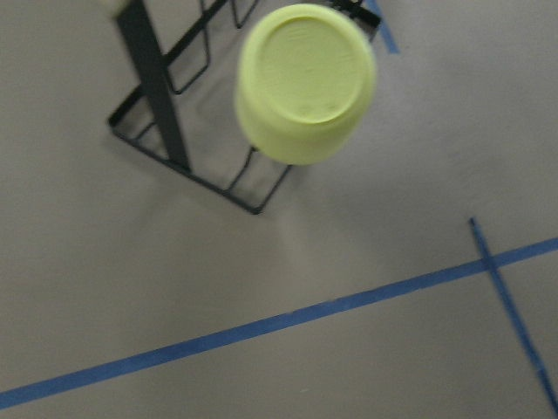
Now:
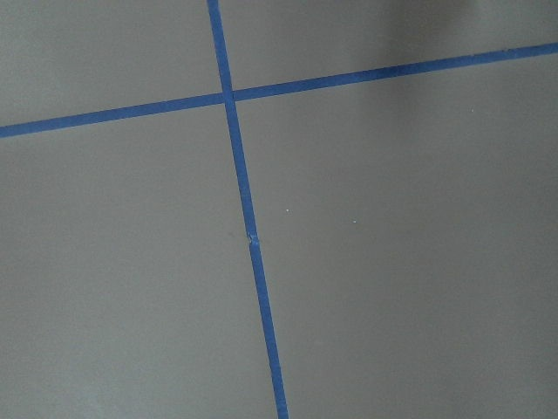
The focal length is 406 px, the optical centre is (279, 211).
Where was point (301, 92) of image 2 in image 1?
[47, 397]
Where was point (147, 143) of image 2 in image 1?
out of view
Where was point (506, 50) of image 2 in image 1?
[333, 301]
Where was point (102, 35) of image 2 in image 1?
out of view
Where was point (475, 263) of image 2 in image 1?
out of view
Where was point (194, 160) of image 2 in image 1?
out of view
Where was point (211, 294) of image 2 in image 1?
out of view
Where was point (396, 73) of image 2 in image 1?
[188, 352]
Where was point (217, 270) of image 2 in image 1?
out of view
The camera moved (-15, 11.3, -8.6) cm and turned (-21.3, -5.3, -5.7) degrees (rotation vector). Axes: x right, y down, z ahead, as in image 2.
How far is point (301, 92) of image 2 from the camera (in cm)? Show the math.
In image 1: (47, 397)
Lens distortion: small
With the camera's turn undone = (47, 397) rotated by (21.3, 5.3, 5.7) degrees = (102, 212)
Disparity in x = 102 - 301 = -199 px
Pixels from centre = 102 - 279 = -177 px
Depth = (focal length × move right - pixels from centre × move ahead) / disparity = (406 × (-15) - (-177) × (-8.6)) / (-199) = (-6090 - 1522.2) / (-199) = -7612.2 / (-199) = 38.3 cm
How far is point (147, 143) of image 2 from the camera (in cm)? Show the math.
In image 1: out of view, so can't triangulate
Depth by eye ≈ 37.7 cm
